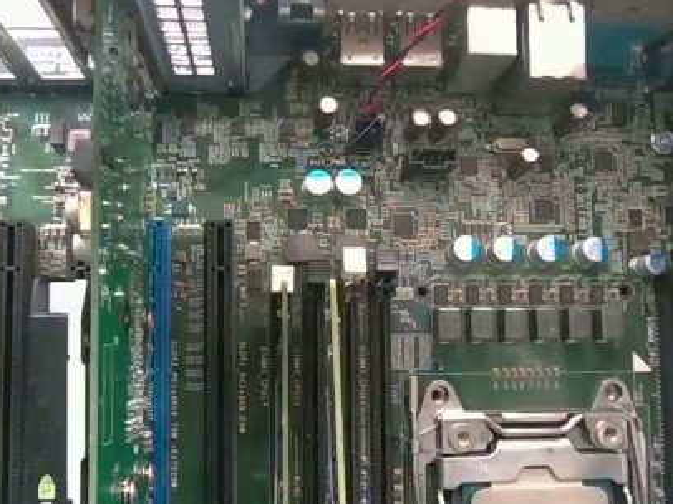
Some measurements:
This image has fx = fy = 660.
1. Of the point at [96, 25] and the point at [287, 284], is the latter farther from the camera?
yes
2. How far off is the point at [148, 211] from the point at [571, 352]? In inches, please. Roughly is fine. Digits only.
5
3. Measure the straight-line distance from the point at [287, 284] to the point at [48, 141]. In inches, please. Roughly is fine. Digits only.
4
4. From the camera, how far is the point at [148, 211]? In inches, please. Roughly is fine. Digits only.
7
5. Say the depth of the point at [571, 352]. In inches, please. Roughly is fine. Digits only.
8
